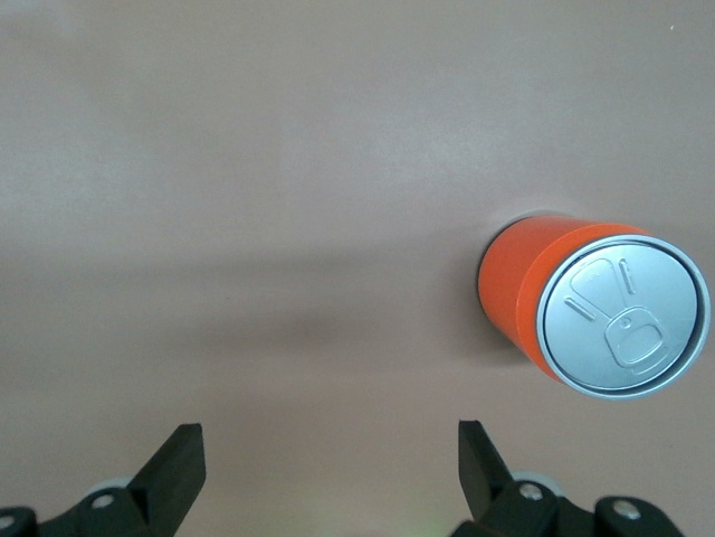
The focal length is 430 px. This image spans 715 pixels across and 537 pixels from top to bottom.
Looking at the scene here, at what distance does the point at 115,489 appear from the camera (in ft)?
0.387

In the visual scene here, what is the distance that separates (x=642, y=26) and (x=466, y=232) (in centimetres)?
34.2

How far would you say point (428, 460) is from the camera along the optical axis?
67.1 cm

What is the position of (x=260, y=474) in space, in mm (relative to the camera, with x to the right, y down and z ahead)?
(-159, 326, 686)

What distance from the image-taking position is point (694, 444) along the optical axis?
649mm

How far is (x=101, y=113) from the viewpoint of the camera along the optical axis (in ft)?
1.948

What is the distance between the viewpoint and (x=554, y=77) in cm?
56.6

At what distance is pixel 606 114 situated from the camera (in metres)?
0.572

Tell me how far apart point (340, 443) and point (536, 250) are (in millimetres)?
421

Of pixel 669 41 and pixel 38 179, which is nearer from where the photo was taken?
pixel 669 41

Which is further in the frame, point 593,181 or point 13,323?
point 13,323

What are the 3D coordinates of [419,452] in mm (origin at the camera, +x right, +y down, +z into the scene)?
(92, 283, 669)

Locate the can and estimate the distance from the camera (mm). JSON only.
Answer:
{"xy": [591, 314], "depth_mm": 415}

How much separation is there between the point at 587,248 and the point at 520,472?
1.400 feet

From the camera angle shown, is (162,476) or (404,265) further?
(404,265)

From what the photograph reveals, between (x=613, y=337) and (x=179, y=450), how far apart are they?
41.6 centimetres

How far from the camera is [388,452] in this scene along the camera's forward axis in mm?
671

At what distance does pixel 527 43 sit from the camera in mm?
560
